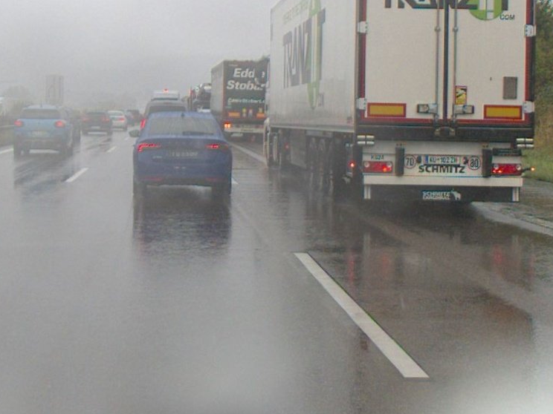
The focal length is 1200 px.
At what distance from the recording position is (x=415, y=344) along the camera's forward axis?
26.7 feet

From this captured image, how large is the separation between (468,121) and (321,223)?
8.28 feet

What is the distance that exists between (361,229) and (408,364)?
31.6ft

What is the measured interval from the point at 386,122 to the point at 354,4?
1.67 metres

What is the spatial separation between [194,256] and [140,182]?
4.91 feet

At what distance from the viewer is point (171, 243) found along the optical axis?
2023 cm

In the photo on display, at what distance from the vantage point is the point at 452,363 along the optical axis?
7.48 m

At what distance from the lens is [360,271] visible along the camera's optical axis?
56.2 feet

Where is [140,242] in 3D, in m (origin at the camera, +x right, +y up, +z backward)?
(-2.28, -0.57, -20.19)

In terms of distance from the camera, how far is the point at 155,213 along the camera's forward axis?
795 inches

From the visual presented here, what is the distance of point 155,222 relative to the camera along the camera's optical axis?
66.5ft

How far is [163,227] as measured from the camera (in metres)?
20.3

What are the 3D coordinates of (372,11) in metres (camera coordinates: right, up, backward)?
(1.35, 2.64, -17.01)

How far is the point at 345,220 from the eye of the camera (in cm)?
1723

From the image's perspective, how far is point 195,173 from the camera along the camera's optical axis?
66.2ft

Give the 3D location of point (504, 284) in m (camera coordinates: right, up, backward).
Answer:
(2.01, -0.65, -10.89)
